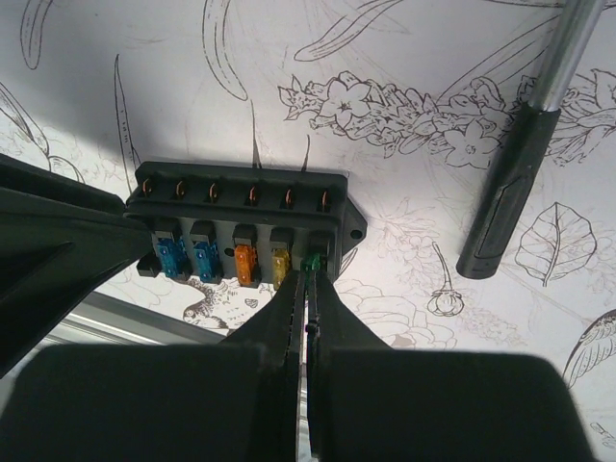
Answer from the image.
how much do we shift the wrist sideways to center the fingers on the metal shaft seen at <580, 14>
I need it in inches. 3.3in right
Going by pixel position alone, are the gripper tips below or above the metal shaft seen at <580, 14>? below
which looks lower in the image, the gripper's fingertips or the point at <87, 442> the point at <87, 442>
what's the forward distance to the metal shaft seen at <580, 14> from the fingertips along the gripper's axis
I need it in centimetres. 3.5cm
